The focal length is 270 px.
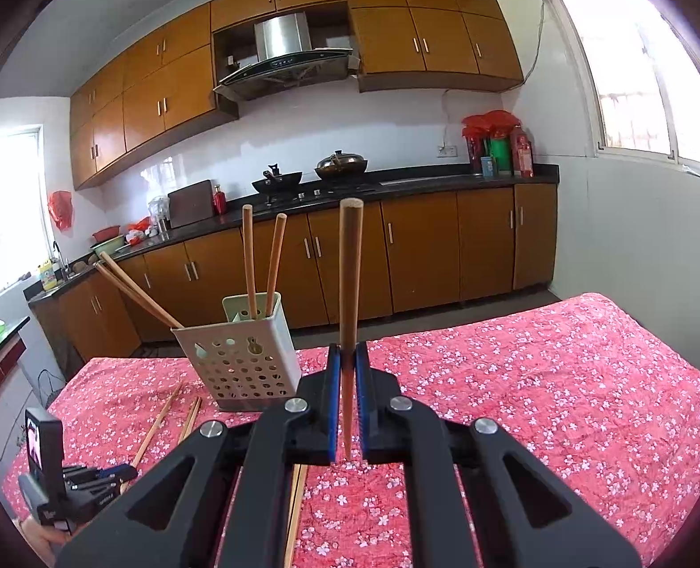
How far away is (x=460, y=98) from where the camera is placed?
1.587 m

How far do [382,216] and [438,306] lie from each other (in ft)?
2.322

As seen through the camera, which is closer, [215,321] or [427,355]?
[427,355]

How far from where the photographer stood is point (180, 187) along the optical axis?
179.8 centimetres

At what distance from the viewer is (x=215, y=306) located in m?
1.552

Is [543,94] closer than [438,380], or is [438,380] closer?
[438,380]

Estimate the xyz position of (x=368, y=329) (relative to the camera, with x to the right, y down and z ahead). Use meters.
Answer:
(0.108, 0.271, 1.610)

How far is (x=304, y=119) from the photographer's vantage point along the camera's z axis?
165.8cm

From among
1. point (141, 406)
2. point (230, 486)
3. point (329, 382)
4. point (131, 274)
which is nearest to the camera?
point (230, 486)

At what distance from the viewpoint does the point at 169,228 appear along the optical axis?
6.039 feet

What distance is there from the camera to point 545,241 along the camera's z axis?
1.427m

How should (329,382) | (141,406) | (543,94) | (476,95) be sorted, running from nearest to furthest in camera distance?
(329,382) < (141,406) < (543,94) < (476,95)

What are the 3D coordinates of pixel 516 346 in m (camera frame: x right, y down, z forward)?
(0.253, 0.095, 0.355)

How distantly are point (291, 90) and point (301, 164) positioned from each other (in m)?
0.581

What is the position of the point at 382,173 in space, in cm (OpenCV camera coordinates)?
(23.2, -77.8, 181.4)

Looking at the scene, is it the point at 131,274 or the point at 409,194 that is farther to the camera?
the point at 131,274

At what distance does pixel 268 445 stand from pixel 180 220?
7.353 feet

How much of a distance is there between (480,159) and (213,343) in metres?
1.962

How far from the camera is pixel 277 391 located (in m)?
0.312

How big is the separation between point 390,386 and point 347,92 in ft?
6.687

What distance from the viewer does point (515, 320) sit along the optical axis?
415 mm

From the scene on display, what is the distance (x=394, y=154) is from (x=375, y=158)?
0.135 m

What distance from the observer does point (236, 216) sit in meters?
1.484
